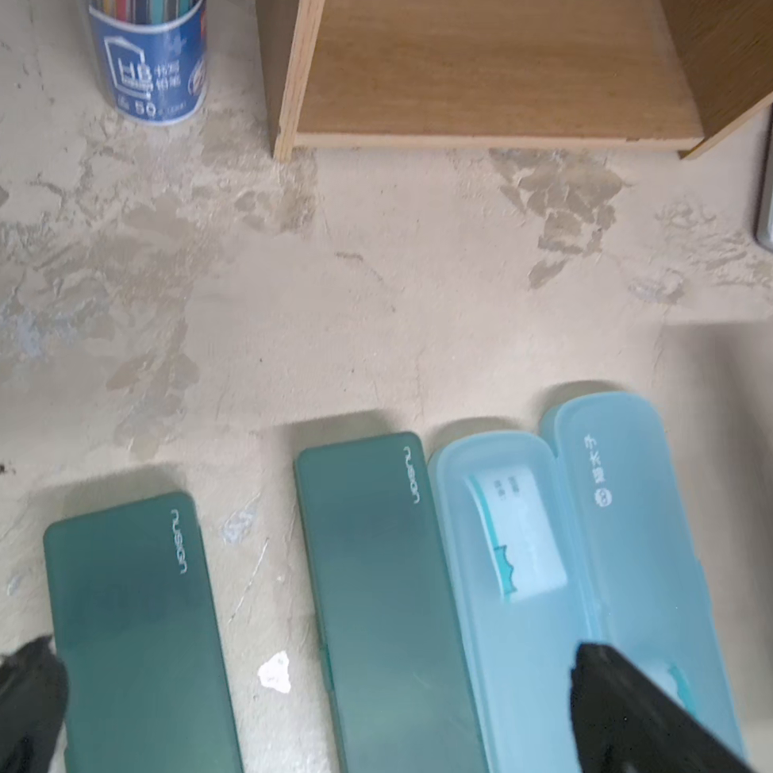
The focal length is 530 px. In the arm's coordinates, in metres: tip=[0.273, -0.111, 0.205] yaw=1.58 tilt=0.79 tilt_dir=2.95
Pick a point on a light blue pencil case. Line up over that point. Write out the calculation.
Light blue pencil case: pixel (561, 515)
Spot straight below the gripper: (248, 589)
Offset right in the image ~ 0.171 m
Offset up in the image ~ 0.035 m
Image right, in the arm's axes = (cos(yaw), sin(yaw)) = (cos(1.58), sin(1.58)) = (-0.009, 1.000)
Image up, in the arm's axes = (-sin(yaw), cos(yaw)) = (-1.000, -0.009)
Move = offset right * image right + offset up * image up = 0.171 * (-0.009, 1.000) + 0.035 * (-1.000, -0.009) = (-0.037, 0.171) m
Target = tip + move = (0.273, -0.111) + (-0.037, 0.171) = (0.236, 0.060) m
Length of the move = sqrt((-0.037)**2 + 0.171**2) = 0.175 m
Lined up to begin with (within 0.02 m)? 0.175 >= 0.02, so no
